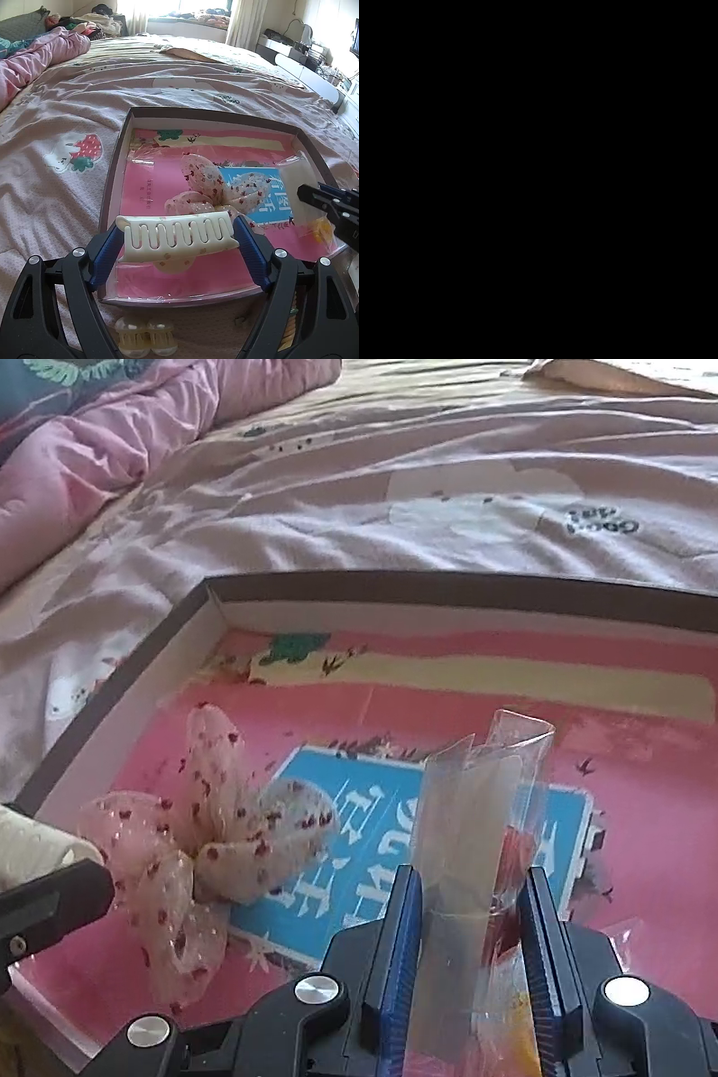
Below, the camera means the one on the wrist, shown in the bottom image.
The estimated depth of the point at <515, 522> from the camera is 31.9 cm.
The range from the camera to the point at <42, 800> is 22.4 cm.
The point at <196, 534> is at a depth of 45.5 cm.
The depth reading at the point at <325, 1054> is 6.7 cm.
